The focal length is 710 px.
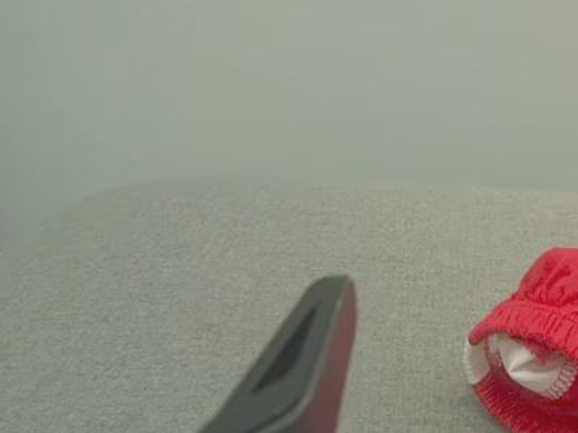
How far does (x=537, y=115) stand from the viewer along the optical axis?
0.84m

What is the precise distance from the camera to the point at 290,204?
0.50 m

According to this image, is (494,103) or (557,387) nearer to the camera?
(557,387)

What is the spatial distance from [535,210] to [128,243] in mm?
265

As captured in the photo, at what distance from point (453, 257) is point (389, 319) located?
7.4cm

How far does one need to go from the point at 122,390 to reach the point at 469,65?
0.63 metres

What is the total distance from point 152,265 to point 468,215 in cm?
19.9

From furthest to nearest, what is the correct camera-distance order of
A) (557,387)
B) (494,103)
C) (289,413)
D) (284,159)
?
(284,159)
(494,103)
(557,387)
(289,413)

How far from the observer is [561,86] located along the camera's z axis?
2.675 ft

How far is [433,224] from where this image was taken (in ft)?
1.48

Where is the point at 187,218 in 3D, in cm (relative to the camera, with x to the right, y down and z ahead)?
(-6.3, 0.2, 49.3)

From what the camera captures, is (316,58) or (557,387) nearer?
(557,387)

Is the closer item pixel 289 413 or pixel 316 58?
pixel 289 413

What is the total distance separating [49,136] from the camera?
1.01 m

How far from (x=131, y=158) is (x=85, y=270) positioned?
0.56 meters

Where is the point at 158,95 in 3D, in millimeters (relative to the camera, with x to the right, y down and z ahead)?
(-152, -149, 946)

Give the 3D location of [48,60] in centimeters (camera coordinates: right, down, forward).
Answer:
(-28.1, -18.8, 96.0)

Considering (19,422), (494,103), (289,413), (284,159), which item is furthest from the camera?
(284,159)

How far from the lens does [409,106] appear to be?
0.87m

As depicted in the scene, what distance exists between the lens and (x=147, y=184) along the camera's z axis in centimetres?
58.1

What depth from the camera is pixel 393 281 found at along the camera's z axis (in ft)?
1.28

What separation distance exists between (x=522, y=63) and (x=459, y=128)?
111mm

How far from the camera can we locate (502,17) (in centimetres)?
80.1
